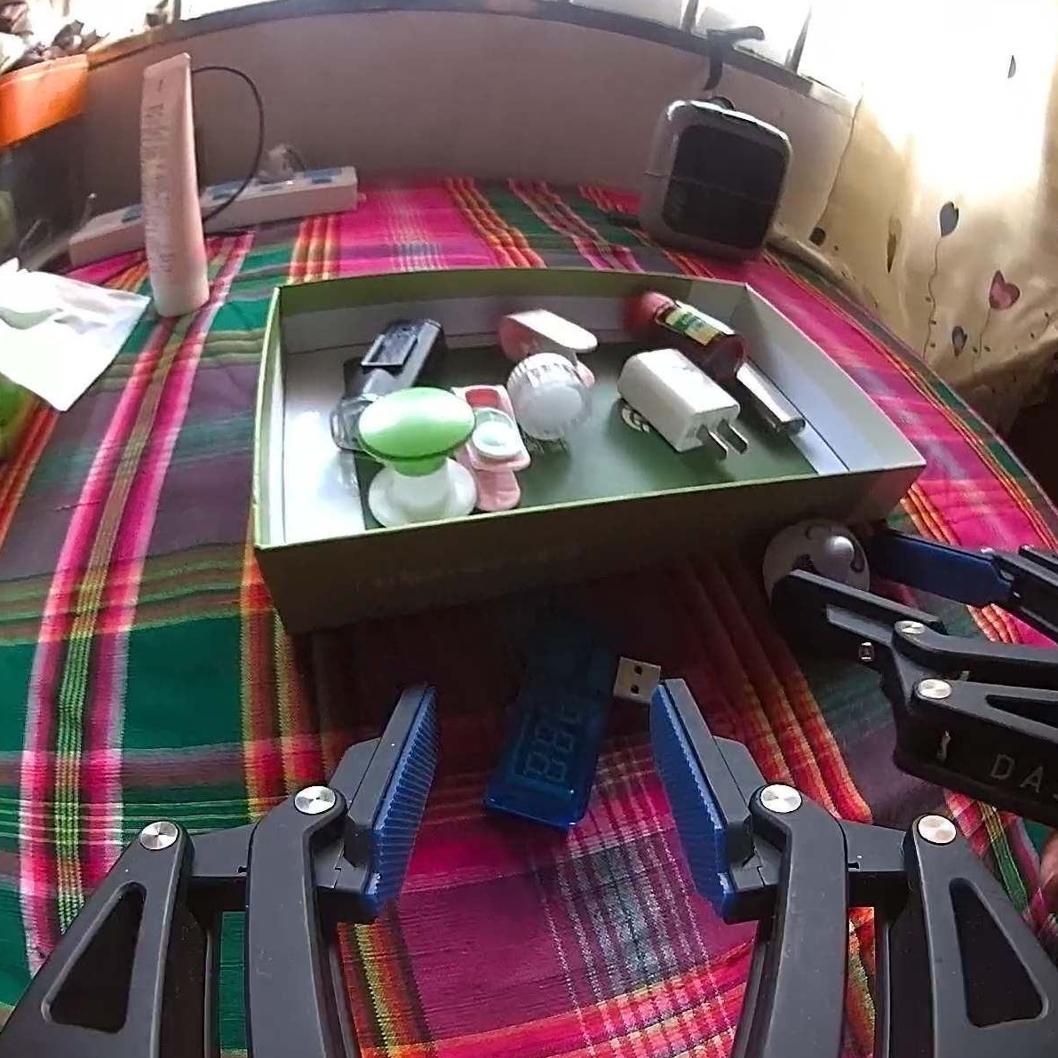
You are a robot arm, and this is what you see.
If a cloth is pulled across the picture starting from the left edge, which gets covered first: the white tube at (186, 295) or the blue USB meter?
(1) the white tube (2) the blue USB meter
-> 1
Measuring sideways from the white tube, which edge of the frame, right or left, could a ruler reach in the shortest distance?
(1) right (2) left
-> 2
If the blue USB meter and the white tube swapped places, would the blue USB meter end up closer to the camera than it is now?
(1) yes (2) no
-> 2
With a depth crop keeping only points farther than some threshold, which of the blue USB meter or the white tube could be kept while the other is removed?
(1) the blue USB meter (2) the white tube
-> 2
